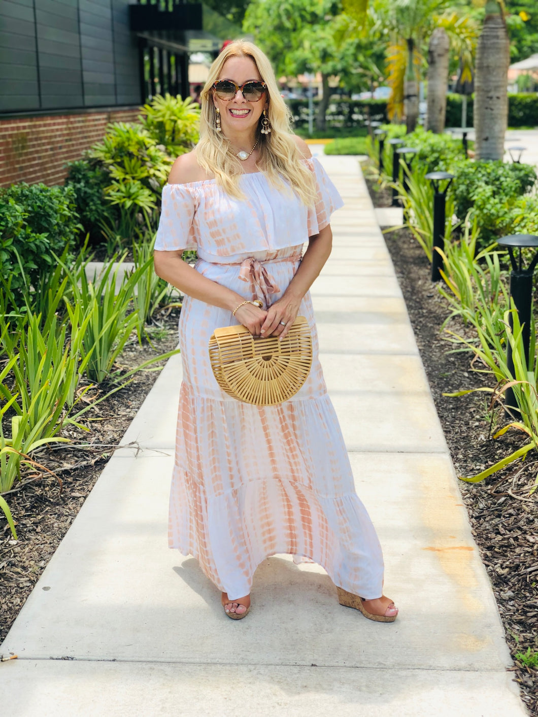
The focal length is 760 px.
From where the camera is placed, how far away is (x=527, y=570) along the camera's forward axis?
2875 millimetres

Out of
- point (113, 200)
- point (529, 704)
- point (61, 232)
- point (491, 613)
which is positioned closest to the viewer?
point (529, 704)

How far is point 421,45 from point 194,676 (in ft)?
65.3

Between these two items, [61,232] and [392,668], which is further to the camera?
[61,232]

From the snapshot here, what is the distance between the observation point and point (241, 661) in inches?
94.7

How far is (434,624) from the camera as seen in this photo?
8.48 feet

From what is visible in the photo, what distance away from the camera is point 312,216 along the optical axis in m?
2.53

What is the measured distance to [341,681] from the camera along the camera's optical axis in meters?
2.32

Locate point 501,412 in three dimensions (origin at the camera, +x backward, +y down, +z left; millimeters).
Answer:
(-4262, 300, -1299)

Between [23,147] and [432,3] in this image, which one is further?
[432,3]

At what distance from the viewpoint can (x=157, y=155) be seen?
9.58 metres

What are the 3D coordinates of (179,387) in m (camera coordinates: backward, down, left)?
(-5.02, 0.19, 0.59)

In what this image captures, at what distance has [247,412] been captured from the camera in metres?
2.57

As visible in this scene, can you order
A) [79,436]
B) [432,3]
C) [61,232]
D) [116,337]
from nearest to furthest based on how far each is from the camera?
1. [79,436]
2. [116,337]
3. [61,232]
4. [432,3]

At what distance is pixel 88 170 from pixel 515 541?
818cm

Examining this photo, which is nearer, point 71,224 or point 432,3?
point 71,224

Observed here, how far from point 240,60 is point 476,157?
7822mm

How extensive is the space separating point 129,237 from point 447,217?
3603mm

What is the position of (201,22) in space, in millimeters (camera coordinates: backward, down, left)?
(-14211, -6264, 1252)

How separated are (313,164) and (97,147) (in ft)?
26.7

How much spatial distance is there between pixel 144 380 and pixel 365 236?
5.55m

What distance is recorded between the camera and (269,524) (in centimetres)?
276

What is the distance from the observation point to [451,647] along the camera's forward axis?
2.47 meters
